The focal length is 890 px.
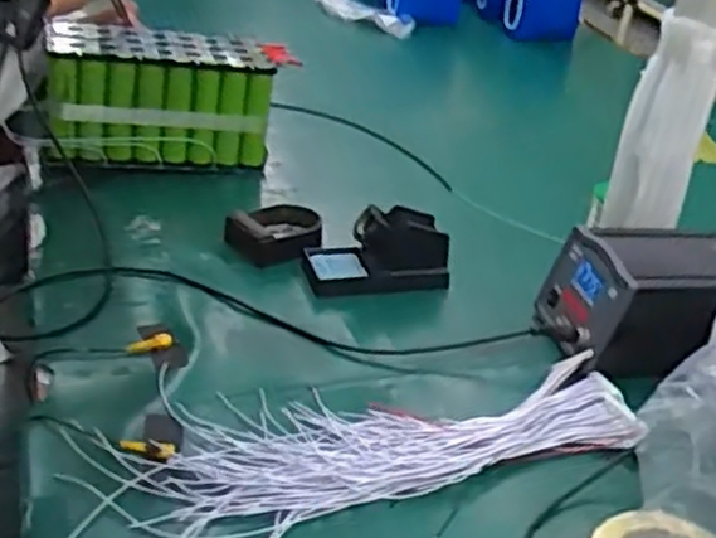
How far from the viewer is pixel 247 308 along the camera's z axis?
87.1 centimetres

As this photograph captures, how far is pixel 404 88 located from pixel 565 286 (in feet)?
3.217

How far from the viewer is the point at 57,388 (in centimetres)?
73.1

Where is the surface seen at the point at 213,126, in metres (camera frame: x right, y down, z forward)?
(-0.176, -0.173, 1.083)

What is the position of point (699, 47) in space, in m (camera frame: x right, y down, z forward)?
(0.310, -0.201, 0.802)

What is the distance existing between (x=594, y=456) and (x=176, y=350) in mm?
367

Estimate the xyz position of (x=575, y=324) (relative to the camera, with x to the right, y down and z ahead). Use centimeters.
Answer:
(20.8, 5.3, 84.4)

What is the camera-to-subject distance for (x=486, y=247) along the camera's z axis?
1.107 m

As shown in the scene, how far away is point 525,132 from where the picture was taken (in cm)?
189.1

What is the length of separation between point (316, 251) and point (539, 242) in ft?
1.014

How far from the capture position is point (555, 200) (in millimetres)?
2004

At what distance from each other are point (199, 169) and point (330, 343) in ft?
1.246

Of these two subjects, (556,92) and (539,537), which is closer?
(539,537)

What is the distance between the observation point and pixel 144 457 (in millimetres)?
655

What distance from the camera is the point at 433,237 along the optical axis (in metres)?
0.916

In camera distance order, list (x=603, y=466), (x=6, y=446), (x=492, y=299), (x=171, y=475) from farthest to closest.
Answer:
(x=492, y=299), (x=6, y=446), (x=603, y=466), (x=171, y=475)

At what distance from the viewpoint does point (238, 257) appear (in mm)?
948

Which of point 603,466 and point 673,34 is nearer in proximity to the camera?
point 603,466

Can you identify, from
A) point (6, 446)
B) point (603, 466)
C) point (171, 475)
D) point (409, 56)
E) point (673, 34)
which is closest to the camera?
point (171, 475)

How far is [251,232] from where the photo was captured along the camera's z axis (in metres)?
0.961

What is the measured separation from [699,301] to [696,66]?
8.55 inches

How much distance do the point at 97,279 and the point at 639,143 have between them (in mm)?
541

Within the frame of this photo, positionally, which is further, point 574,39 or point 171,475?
point 574,39
